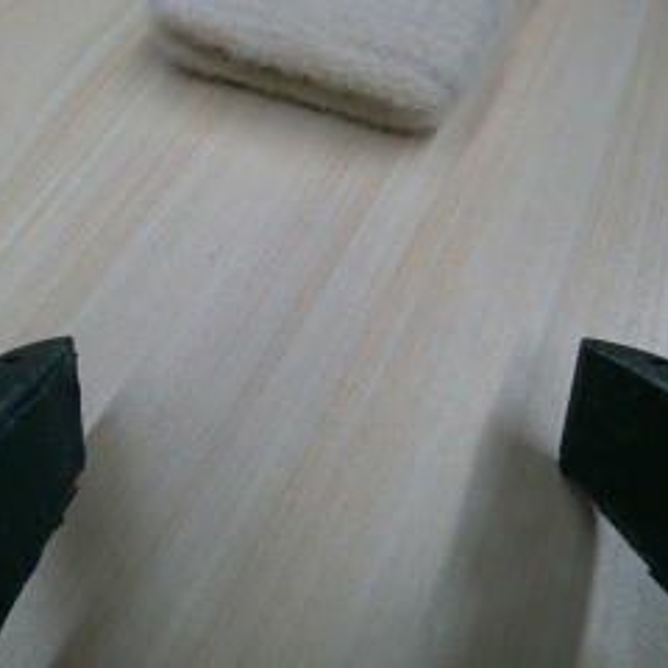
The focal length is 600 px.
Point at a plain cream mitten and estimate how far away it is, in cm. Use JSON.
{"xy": [335, 57], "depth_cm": 13.2}
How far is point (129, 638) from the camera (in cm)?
8.8
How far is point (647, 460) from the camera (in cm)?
7.0
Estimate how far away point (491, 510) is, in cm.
9.7
